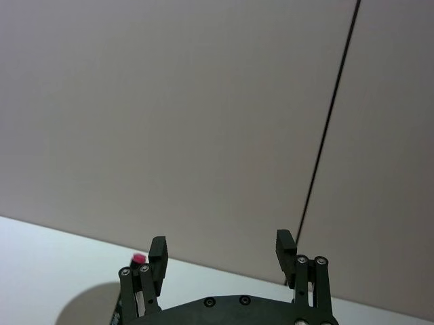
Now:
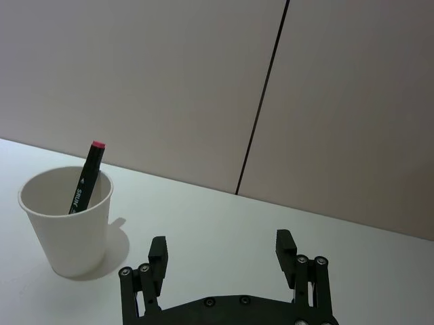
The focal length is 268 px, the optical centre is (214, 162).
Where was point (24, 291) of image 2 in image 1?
out of view
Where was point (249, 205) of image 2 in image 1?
hidden
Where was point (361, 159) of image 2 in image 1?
out of view
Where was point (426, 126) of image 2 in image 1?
out of view
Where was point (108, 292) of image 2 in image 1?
out of view
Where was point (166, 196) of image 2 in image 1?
hidden
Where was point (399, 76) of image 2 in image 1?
out of view
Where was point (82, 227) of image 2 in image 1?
out of view
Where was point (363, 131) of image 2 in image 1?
out of view
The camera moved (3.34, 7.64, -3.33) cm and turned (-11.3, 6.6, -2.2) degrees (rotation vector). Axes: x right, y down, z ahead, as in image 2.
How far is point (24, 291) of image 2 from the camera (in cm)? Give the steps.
Match in image 1: out of view, so can't triangulate
Depth by eye ≈ 30.1 cm
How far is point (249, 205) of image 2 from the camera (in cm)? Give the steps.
Match in image 1: hidden, so can't triangulate
Depth by eye ≈ 49.9 cm
